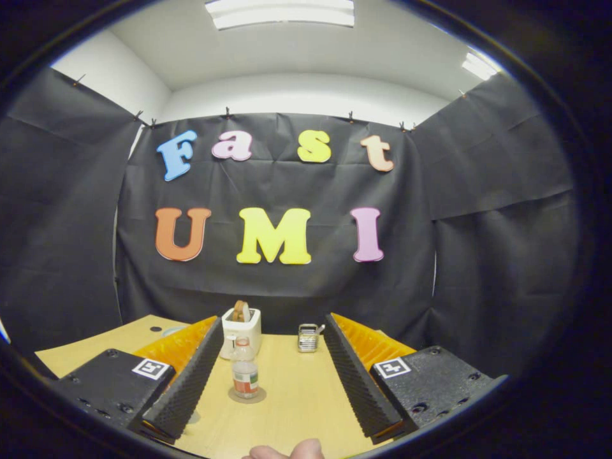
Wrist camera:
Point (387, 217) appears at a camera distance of 40 in.
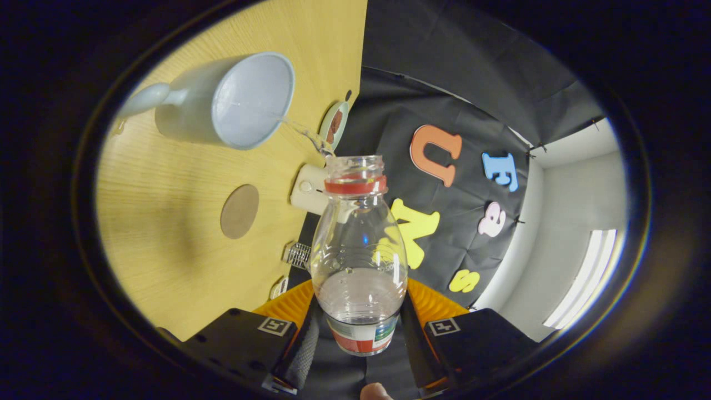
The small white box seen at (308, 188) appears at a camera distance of 17 in.
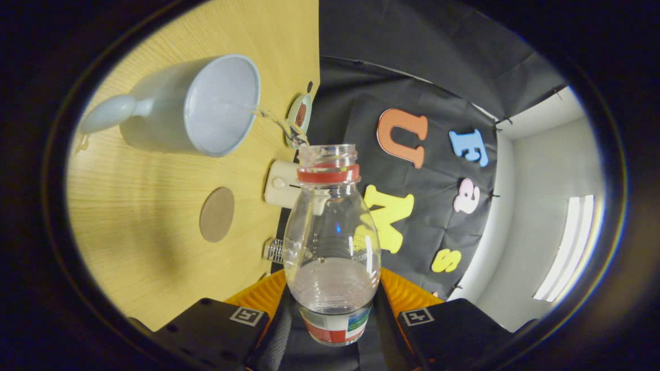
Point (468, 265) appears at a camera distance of 40 in.
